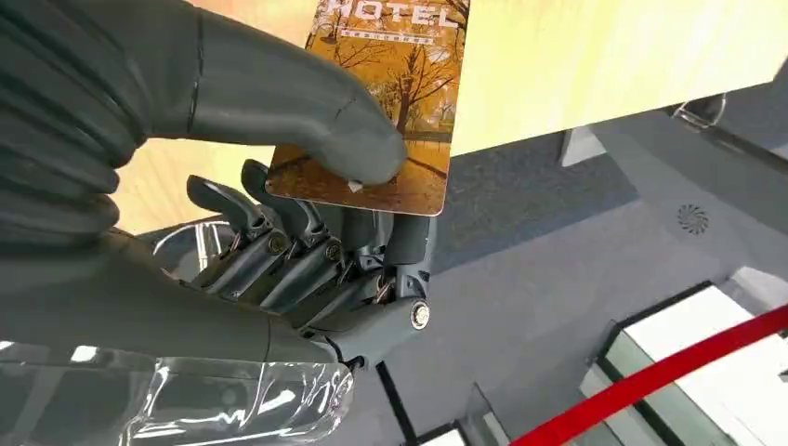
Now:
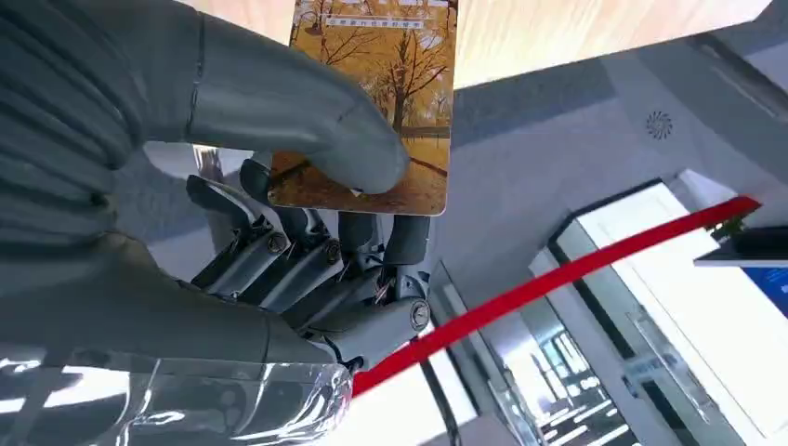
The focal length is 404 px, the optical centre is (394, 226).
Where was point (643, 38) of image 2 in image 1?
[643, 103]
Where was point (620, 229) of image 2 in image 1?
[675, 340]
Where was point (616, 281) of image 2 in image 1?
[687, 403]
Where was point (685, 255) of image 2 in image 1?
[765, 370]
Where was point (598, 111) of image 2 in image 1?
[624, 213]
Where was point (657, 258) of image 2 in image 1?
[730, 373]
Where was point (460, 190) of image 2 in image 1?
[488, 304]
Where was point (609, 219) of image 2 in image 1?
[661, 328]
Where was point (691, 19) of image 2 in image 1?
[696, 80]
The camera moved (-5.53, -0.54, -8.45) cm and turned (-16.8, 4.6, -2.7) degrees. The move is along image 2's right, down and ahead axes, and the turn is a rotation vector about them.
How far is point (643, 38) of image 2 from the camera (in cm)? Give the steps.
Match in image 1: (643, 103)
Lens distortion: small
With the camera's turn undone = (643, 103) rotated by (16.8, -4.6, 2.7) degrees = (640, -20)
Disparity in y = -20 - 38 = -58 px
Pixels from centre = -20 - 226 = -246 px
Depth = (focal length * move down - pixels from centre * move ahead) / disparity = (404 * (-0.54) - (-246) * (-8.45)) / (-58) = (-218.16 - 2078.7) / (-58) = -2296.86 / (-58) = 39.6 cm
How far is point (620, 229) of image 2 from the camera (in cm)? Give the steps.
Match in image 1: (675, 340)
Lens distortion: small
With the camera's turn undone = (675, 340) rotated by (16.8, -4.6, 2.7) degrees = (617, 227)
Disparity in x = 617 - 620 = -3 px, too small to triangulate
Estimated depth: about 320.1 cm
